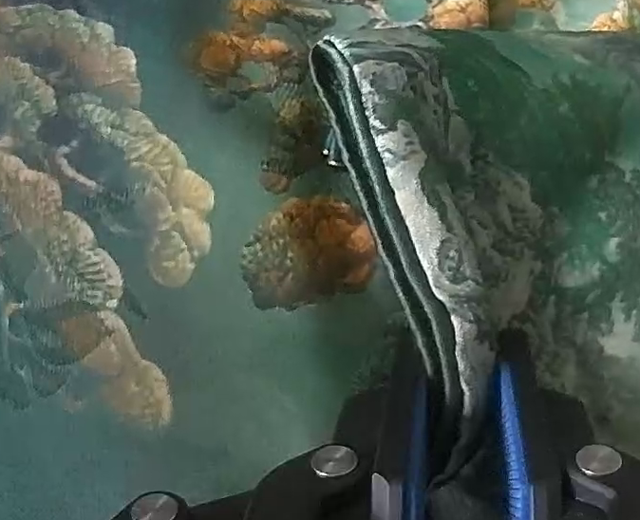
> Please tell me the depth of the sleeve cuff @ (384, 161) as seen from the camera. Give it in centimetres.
10.2
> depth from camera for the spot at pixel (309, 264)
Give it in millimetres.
108
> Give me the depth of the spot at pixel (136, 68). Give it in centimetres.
11.9
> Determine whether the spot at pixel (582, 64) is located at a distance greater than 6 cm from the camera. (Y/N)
Y
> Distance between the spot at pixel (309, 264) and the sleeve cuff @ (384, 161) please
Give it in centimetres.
2.3
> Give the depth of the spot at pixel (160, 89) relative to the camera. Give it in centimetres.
11.8
